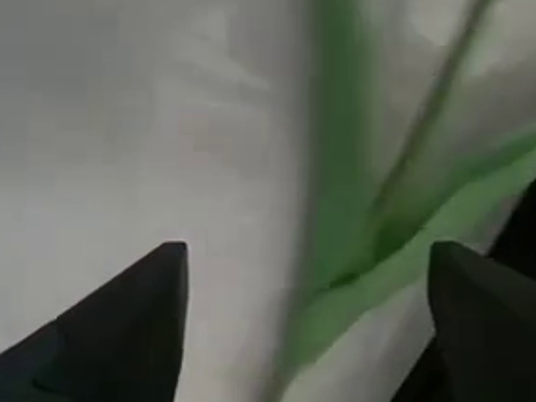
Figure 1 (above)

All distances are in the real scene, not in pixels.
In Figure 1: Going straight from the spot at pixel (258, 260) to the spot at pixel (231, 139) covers 0.038 m.
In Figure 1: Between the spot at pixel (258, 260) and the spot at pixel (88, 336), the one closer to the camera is the spot at pixel (88, 336).
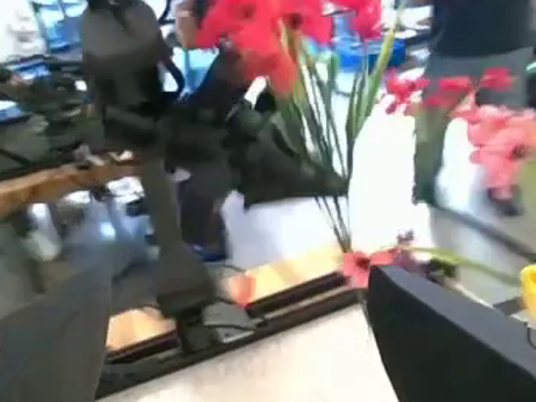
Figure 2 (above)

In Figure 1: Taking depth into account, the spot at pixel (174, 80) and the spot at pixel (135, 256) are 0.049 m apart.
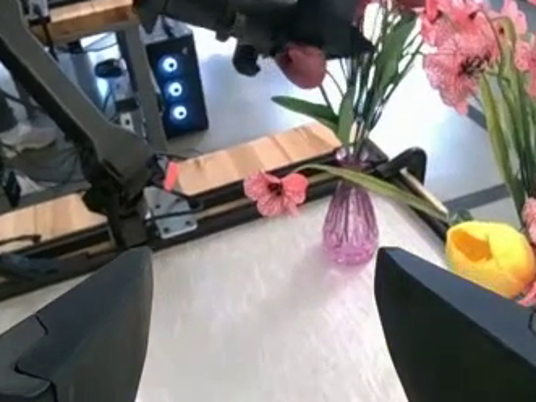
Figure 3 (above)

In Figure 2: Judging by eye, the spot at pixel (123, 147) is 0.416 m from the camera.
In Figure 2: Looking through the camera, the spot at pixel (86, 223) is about 2.978 m away.
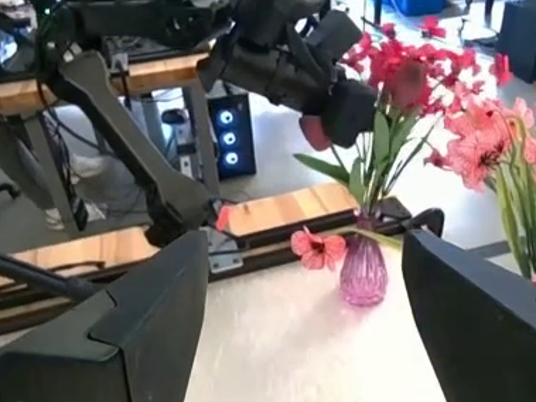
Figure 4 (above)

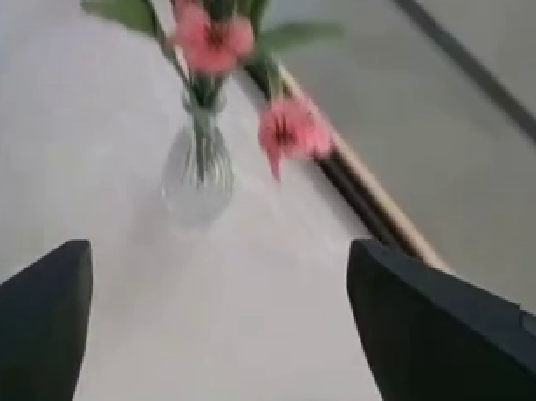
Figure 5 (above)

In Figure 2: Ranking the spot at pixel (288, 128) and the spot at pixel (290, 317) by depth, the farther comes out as the spot at pixel (290, 317).
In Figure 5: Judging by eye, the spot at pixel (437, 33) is 1.966 m from the camera.
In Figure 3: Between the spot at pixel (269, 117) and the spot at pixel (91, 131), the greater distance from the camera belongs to the spot at pixel (269, 117).
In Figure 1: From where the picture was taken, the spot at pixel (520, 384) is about 0.079 m away.
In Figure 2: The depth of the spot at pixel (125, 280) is 2.360 m.
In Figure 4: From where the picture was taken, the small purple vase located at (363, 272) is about 0.653 m away.
